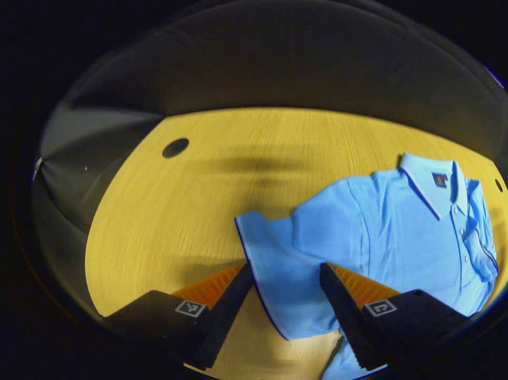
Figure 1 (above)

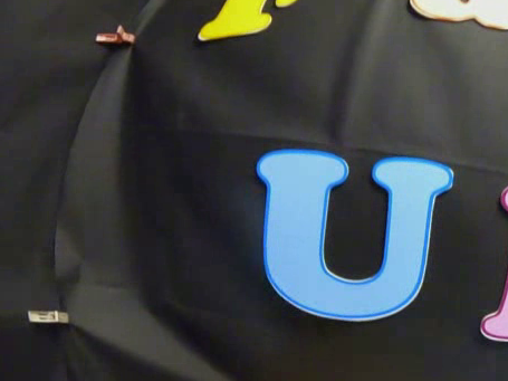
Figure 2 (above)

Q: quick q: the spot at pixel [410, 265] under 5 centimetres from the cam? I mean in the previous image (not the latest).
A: no
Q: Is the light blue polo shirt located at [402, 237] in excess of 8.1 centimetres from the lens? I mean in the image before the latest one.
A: yes
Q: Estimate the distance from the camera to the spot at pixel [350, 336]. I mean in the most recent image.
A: roughly 58.4 centimetres
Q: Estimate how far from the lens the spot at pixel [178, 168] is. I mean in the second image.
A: roughly 74.7 centimetres
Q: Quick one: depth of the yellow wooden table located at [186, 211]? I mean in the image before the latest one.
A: roughly 19.2 centimetres
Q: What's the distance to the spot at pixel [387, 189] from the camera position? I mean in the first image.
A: roughly 15.8 centimetres
